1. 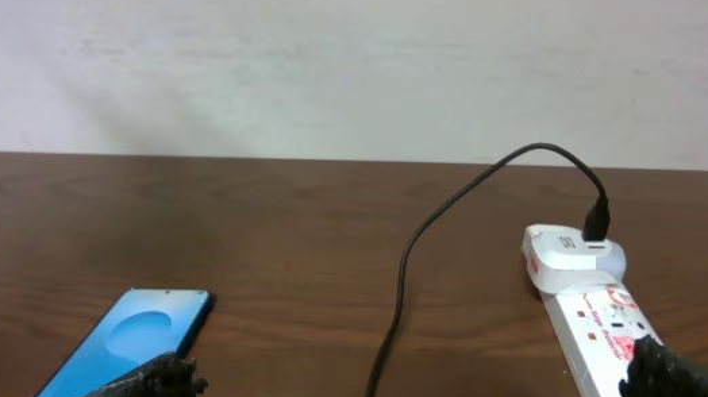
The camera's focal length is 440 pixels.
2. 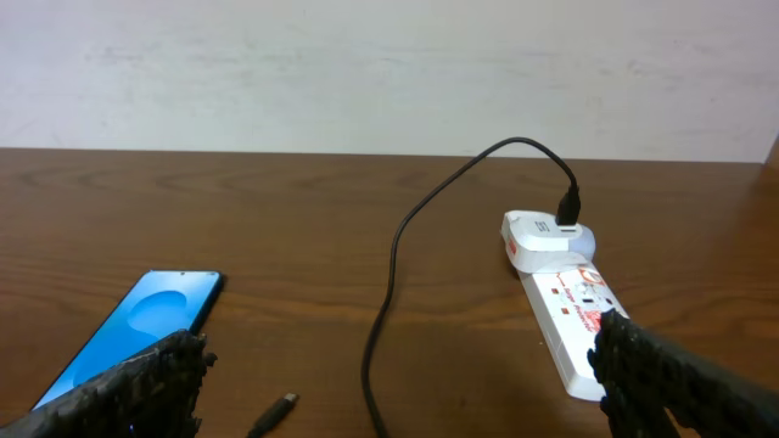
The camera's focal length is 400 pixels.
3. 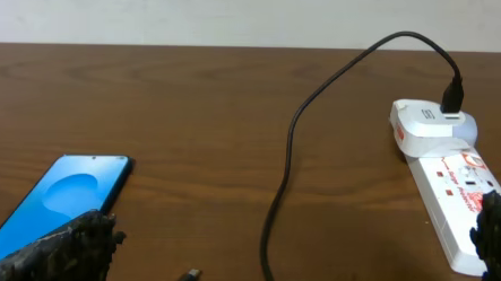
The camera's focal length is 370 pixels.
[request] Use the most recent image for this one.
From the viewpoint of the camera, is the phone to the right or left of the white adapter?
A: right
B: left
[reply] B
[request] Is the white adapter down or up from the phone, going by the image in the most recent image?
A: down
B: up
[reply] B
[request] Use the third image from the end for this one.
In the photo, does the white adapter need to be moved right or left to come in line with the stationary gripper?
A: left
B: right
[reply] A
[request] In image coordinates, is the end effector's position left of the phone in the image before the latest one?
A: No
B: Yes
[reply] A
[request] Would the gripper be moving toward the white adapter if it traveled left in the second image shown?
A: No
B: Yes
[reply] A
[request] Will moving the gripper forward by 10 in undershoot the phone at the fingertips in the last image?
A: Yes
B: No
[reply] B
